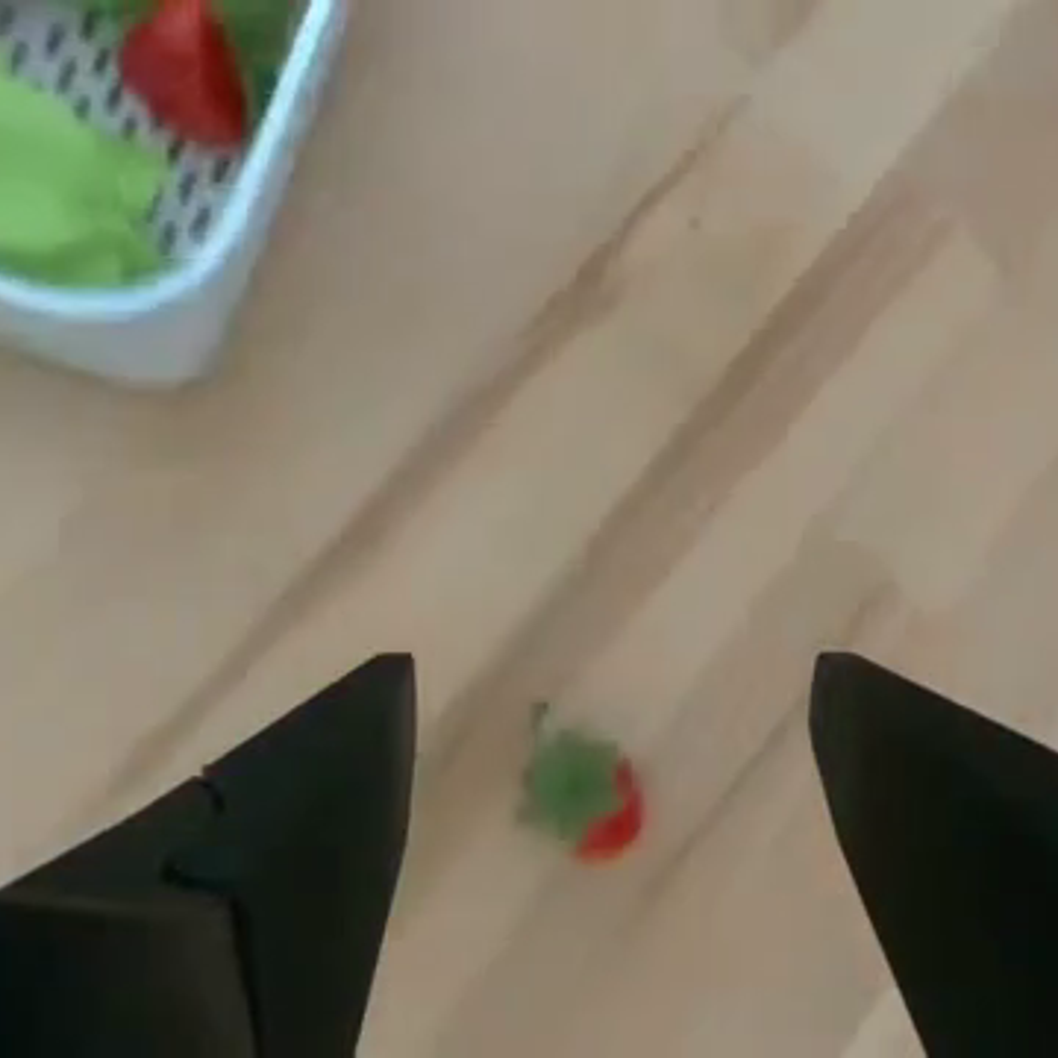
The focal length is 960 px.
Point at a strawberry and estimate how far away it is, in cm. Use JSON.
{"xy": [583, 803], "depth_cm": 22.9}
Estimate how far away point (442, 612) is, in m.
0.232
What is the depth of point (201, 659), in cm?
21.9
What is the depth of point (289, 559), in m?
0.225
